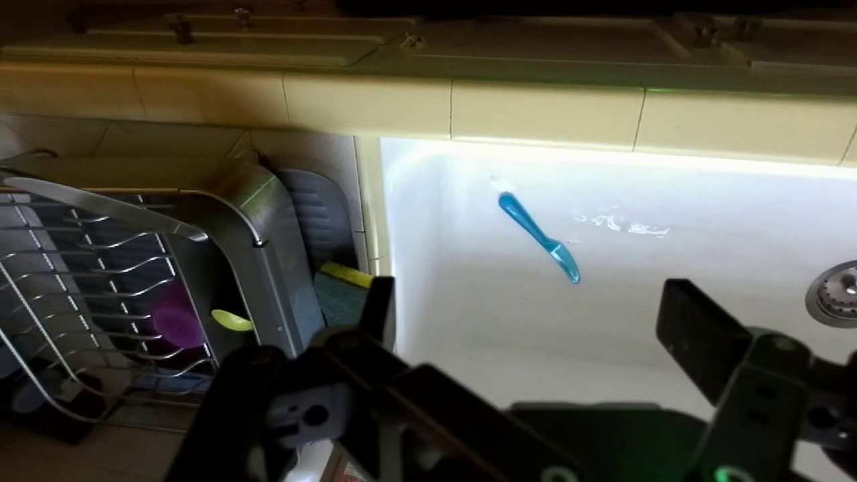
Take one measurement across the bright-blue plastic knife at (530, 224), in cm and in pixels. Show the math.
Actual size ≈ 16.9 cm
Edge pixels: (500, 192), (580, 277)
Size in the image = √((580 − 500)² + (277 − 192)²) = 117 px
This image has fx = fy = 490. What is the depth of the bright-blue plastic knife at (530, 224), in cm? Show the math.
Distance = focal length × actual size / size in the image = 490 × 16.9 / 117 = 70.8 cm
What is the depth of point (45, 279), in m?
0.587
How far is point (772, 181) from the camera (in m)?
0.575
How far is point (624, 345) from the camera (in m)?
0.739
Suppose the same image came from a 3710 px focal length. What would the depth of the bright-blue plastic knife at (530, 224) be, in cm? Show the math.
Distance = focal length × actual size / size in the image = 3710 × 16.9 / 117 = 535.9 cm
